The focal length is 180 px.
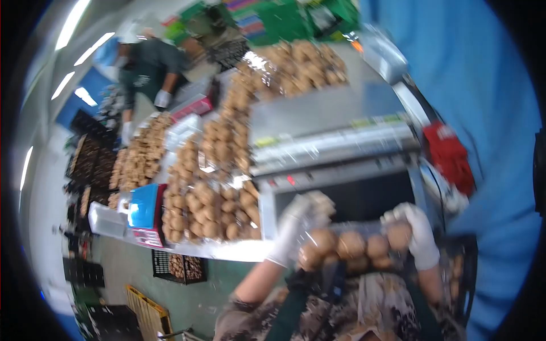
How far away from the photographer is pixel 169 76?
0.839 metres

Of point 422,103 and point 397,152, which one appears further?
point 422,103

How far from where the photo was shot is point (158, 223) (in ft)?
1.992

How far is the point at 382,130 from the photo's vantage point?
0.403 m

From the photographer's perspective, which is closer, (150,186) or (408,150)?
(408,150)

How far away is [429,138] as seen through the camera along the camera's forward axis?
453 mm

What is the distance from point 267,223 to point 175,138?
0.681 m

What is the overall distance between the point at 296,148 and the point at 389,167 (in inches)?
10.27

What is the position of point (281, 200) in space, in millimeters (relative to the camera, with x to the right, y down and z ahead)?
(1, 79, 477)

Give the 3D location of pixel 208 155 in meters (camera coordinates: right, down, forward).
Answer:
(-0.269, -0.060, 0.602)

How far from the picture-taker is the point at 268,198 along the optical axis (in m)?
0.482

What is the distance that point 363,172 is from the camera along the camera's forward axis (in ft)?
1.415

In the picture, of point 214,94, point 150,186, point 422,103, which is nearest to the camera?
point 422,103

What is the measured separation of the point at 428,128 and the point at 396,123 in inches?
9.85

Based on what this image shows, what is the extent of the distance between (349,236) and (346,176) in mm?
203

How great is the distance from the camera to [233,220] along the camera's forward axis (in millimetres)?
536

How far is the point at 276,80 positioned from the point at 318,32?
0.772 metres

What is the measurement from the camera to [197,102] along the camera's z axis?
2.687 feet

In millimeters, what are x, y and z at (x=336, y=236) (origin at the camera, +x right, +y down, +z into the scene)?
(97, 115, 282)

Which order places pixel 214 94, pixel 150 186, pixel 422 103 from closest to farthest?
pixel 422 103
pixel 150 186
pixel 214 94

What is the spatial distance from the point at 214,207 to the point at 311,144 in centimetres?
34.7

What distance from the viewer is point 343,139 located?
1.403 feet
